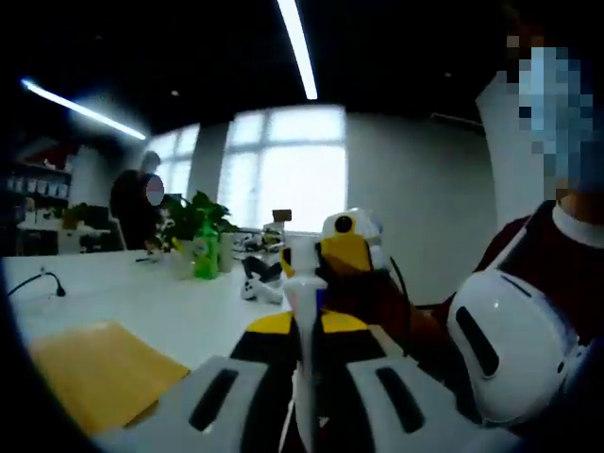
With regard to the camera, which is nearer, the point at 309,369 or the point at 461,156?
the point at 309,369

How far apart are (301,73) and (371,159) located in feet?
4.363

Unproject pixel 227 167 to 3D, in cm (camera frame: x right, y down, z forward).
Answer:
(-117.2, -83.5, 264.9)

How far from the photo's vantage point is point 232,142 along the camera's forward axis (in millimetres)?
2662

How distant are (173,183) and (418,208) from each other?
3.804 metres

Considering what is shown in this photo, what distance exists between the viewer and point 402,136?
7.287 ft

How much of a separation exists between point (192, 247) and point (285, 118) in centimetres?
245.7

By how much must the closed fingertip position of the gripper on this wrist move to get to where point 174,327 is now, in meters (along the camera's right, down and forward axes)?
(-0.263, 0.153, 0.162)

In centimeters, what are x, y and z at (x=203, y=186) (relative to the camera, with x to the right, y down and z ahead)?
(-159.7, -58.2, 268.4)

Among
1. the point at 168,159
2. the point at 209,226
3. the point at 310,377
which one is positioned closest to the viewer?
the point at 310,377

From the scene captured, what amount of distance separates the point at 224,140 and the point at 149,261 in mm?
2492

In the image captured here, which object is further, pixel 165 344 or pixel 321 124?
pixel 321 124

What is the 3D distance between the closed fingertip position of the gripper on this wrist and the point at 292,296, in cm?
2.1

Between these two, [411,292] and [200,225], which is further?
[411,292]

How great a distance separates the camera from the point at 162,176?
288.7 cm

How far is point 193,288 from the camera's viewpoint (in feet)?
1.771

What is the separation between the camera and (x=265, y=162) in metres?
2.547

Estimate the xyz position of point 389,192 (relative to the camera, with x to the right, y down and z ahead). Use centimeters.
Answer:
(98.2, -38.0, 222.5)

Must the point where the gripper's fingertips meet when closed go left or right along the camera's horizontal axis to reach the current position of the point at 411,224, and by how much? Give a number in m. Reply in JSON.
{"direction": "right", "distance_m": 1.245}

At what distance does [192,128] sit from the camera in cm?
281.4

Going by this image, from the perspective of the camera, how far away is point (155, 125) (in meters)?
2.902

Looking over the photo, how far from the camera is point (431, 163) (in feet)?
6.970

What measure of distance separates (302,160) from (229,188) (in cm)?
109.6

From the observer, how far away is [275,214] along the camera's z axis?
5.100ft

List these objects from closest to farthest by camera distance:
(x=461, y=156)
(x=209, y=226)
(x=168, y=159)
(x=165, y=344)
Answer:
(x=165, y=344), (x=209, y=226), (x=461, y=156), (x=168, y=159)

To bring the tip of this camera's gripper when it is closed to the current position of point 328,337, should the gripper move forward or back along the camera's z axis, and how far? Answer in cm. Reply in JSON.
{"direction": "back", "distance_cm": 4.1}

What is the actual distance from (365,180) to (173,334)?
92.70 inches
